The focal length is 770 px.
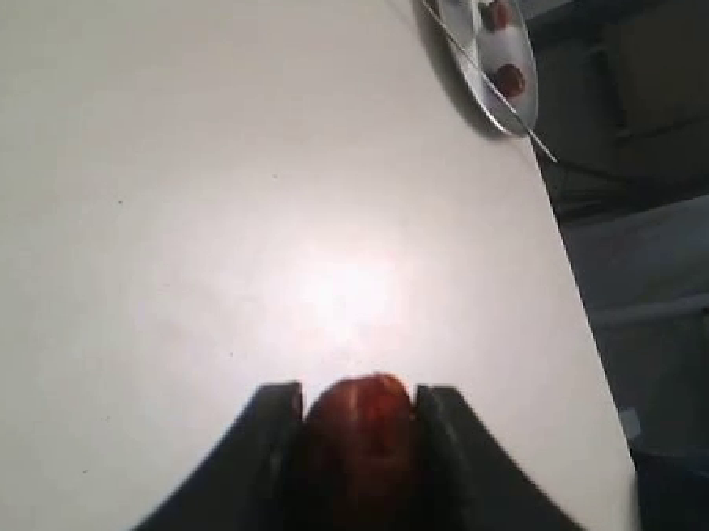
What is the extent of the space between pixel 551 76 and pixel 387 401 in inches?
124.14

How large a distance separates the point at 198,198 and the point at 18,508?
154 millimetres

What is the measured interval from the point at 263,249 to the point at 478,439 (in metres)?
0.30

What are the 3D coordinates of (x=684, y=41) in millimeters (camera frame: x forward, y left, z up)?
(3175, -1360, 924)

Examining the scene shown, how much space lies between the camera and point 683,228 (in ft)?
6.79

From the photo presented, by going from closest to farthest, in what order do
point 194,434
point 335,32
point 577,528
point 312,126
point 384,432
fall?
point 577,528
point 384,432
point 194,434
point 312,126
point 335,32

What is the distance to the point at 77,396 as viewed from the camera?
11.27 inches

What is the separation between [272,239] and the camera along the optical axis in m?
0.40

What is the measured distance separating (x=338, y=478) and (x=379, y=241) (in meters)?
0.39

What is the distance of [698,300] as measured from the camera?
180.9 cm

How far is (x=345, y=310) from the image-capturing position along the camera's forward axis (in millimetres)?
437

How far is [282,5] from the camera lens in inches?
17.79

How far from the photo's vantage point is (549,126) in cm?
293.0

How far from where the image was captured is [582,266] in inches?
86.73

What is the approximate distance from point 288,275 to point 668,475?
567mm

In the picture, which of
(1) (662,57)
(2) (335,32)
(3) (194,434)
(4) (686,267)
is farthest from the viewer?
(1) (662,57)

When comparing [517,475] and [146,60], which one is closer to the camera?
[517,475]

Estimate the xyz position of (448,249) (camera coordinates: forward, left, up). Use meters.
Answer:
(0.564, -0.069, 0.012)

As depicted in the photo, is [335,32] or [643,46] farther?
[643,46]

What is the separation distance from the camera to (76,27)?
1.056 feet

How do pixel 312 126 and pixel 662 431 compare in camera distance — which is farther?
pixel 662 431

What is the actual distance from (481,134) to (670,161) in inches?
111.14

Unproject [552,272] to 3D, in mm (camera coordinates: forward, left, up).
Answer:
(728, -186, -6)
